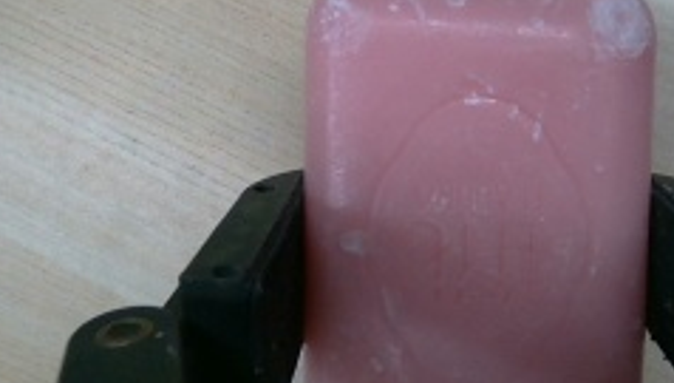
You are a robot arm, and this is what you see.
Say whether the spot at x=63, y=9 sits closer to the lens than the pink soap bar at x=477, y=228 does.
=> No.
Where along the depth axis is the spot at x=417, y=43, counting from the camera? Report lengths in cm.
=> 8.1 centimeters.
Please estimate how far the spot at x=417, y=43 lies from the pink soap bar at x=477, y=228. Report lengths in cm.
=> 2.6 centimeters.
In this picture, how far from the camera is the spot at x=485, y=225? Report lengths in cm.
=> 8.3 centimeters.
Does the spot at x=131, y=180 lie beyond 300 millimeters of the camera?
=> No.
